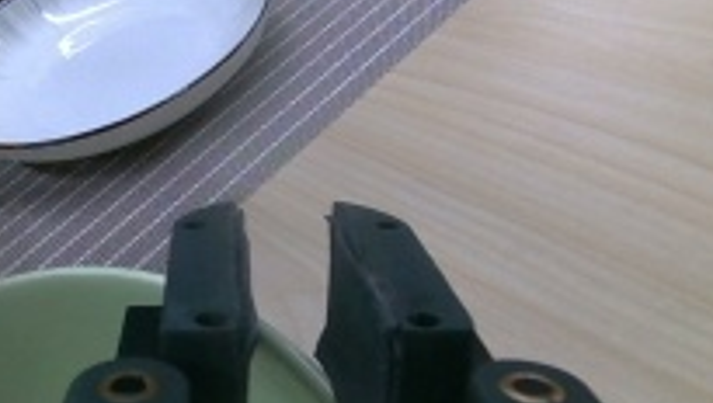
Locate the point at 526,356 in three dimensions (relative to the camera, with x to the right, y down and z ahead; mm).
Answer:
(49, 46, 233)

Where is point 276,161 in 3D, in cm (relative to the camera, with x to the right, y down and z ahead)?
(-3.4, -1.7, 31.5)

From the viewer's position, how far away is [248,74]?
36.5 centimetres

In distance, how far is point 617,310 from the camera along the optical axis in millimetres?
240

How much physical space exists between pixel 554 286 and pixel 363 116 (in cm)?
11.5

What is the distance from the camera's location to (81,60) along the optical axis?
40.8cm

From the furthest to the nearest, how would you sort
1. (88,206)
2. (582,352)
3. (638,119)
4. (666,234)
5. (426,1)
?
(426,1) > (88,206) > (638,119) > (666,234) > (582,352)

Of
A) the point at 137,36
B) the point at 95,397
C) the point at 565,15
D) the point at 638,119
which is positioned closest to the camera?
the point at 95,397

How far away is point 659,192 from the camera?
269mm

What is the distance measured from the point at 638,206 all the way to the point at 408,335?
0.684 ft

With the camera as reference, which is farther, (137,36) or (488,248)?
(137,36)

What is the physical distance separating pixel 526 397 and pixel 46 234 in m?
0.280

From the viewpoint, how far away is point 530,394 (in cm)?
7.4

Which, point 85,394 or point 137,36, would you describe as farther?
point 137,36

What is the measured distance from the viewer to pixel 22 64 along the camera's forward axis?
407 millimetres

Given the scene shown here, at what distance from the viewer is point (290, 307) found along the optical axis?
0.260 metres

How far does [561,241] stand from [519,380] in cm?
19.2

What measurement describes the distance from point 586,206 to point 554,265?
0.090 feet

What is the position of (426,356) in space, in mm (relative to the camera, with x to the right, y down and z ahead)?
(7, 15, 77)

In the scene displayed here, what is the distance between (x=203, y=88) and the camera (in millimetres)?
321

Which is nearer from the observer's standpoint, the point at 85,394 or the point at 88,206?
the point at 85,394

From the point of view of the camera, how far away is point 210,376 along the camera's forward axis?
0.074 m

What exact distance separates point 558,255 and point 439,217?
0.042 metres
